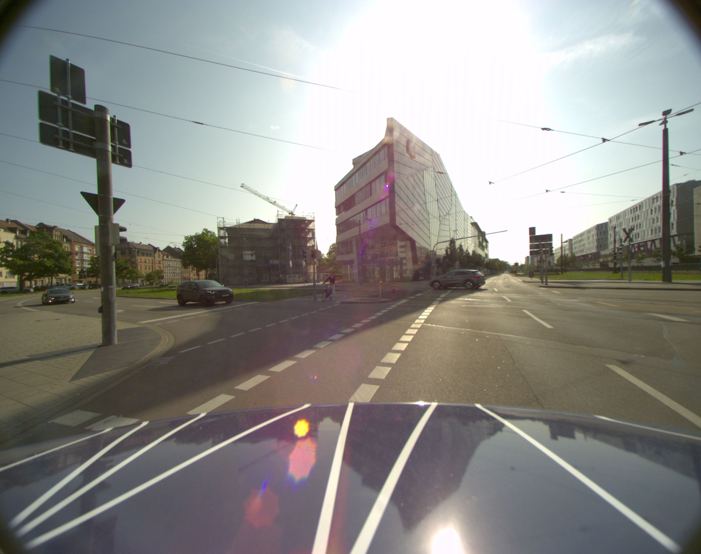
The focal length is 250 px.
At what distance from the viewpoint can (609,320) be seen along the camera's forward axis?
7010mm

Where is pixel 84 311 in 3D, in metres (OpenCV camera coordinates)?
(-18.04, 2.17, 16.63)

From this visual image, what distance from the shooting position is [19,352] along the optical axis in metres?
6.38

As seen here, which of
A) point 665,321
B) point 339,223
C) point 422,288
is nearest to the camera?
point 665,321

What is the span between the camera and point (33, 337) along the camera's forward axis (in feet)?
26.6

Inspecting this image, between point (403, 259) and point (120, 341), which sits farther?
point (403, 259)

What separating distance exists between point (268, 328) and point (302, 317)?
200 cm

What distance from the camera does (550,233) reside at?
26.3 meters

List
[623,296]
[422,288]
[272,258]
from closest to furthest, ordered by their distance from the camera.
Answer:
[623,296] < [422,288] < [272,258]

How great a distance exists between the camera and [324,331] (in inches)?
297

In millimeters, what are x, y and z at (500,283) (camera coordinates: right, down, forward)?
(15935, 373, 26332)

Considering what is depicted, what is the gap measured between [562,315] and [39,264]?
7694 centimetres

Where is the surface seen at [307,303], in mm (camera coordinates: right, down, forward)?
(-2651, 1457, 14860)

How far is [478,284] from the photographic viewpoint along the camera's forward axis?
61.7 feet

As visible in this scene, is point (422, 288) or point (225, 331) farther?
point (422, 288)

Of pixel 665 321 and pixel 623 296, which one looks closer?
pixel 665 321

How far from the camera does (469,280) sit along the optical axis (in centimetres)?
1920

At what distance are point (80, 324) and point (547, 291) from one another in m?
24.8

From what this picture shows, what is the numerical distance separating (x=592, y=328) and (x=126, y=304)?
28.6m

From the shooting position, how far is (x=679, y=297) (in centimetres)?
1131

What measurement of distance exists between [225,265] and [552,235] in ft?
179

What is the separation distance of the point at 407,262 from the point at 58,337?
130ft

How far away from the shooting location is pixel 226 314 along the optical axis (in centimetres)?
1238
